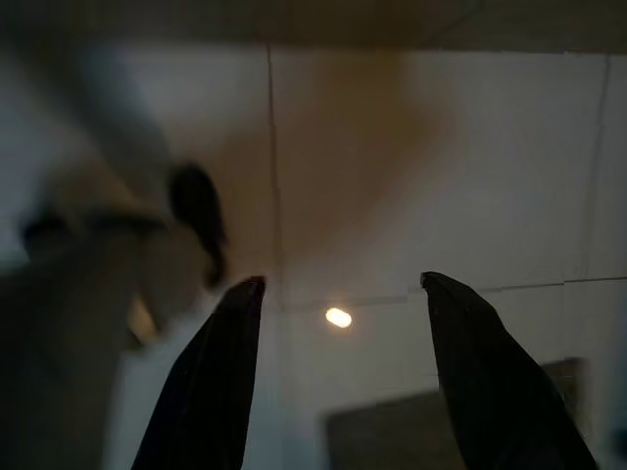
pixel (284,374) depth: 672 millimeters
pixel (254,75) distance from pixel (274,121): 69 millimeters
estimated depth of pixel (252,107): 558 millimeters
